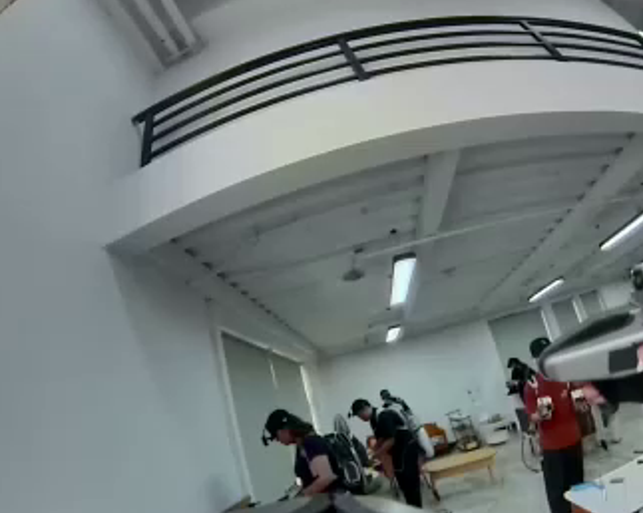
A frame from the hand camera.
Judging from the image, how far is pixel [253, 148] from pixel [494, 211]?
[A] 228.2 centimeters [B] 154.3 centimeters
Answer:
A
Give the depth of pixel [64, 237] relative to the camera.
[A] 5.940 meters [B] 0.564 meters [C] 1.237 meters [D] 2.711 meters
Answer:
C
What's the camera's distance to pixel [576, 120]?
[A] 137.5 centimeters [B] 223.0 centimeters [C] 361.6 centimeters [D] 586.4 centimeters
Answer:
A
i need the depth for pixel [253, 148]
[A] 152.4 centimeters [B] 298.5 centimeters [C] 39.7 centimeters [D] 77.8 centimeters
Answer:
A
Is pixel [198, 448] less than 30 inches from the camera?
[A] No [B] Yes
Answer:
A
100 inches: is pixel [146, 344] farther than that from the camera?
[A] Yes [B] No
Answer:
B
